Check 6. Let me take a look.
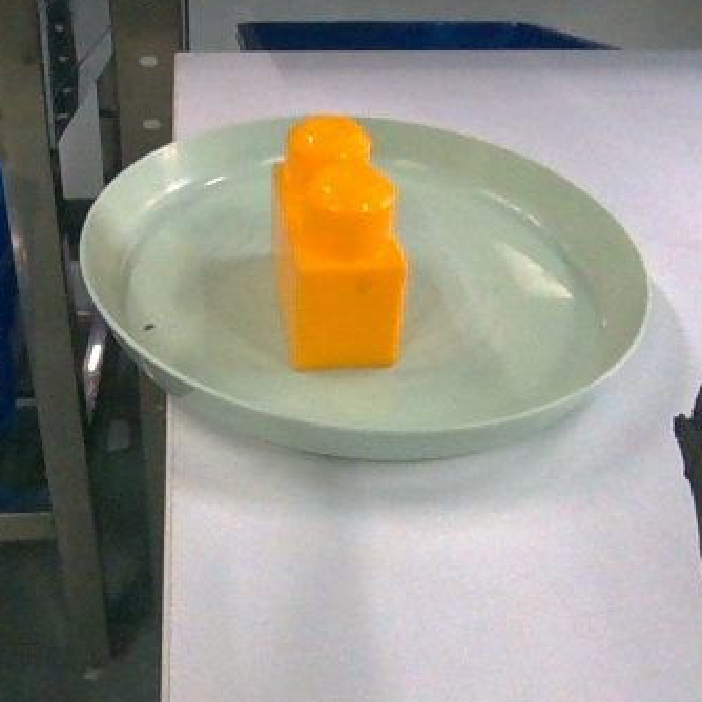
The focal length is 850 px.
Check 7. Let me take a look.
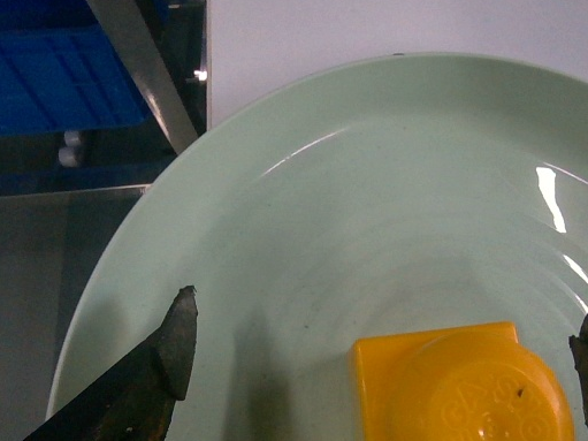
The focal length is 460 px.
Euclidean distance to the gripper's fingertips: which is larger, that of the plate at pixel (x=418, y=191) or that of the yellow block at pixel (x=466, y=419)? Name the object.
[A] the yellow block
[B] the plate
B
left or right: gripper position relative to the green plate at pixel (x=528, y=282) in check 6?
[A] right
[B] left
B
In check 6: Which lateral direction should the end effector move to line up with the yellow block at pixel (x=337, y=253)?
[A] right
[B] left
A
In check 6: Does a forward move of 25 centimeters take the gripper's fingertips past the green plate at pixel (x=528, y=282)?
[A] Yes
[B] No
A
